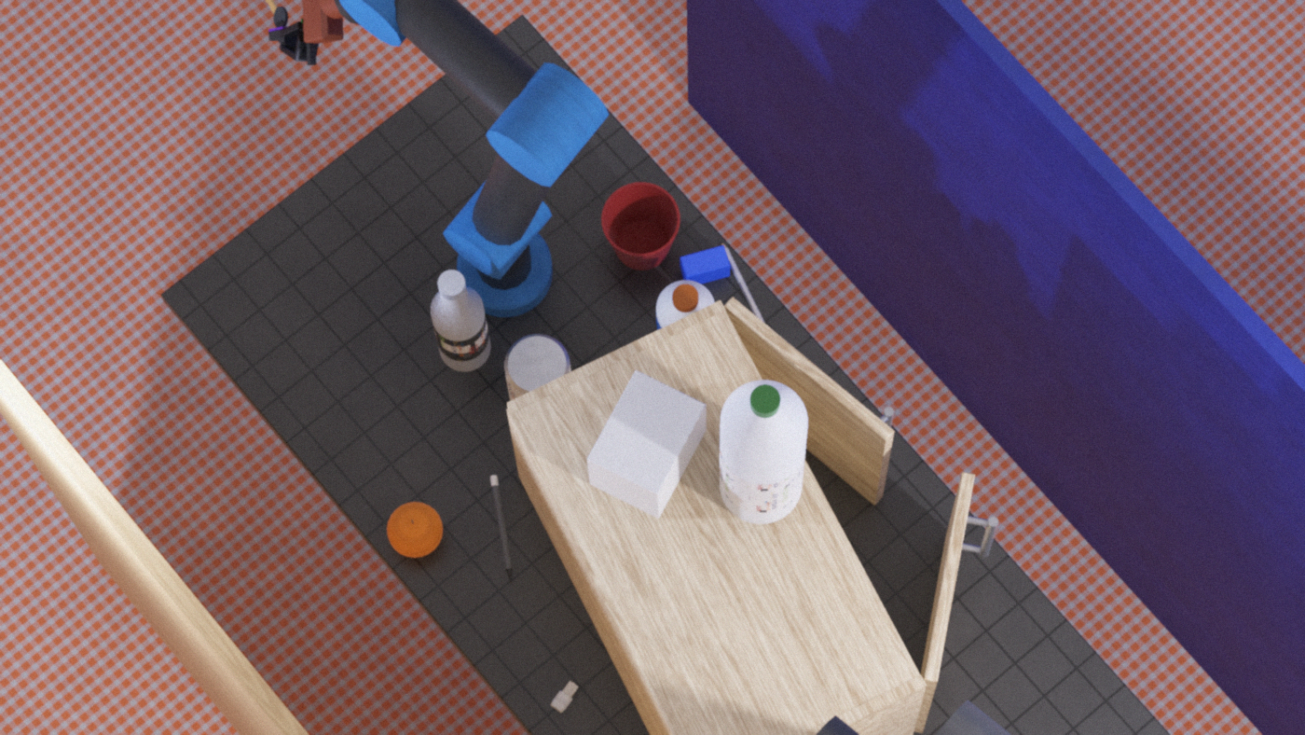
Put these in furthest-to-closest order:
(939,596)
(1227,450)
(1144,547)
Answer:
(1144,547), (1227,450), (939,596)

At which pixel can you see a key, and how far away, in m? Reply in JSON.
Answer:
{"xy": [279, 14], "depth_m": 3.839}

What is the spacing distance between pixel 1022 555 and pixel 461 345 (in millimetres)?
1087

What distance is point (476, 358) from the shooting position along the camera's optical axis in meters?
4.069

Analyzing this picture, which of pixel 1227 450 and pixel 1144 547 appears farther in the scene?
pixel 1144 547

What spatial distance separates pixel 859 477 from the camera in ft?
13.089

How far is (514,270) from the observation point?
158.90 inches

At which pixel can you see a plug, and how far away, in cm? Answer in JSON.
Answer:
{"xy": [564, 697], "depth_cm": 397.2}

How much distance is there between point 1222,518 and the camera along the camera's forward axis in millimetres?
4210

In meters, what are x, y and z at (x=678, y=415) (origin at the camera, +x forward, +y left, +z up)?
(3.697, -0.027, -0.050)

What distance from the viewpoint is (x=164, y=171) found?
496.2cm

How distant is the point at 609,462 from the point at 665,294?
385 millimetres

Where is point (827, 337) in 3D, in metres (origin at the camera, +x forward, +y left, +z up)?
(4.874, -0.241, 0.042)

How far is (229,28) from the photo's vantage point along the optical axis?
5.025 meters

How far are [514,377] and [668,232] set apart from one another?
0.916ft

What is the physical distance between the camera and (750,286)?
4127 mm

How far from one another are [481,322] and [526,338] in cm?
5.5

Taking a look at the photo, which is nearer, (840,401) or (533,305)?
(840,401)

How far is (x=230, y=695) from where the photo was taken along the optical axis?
403.3cm
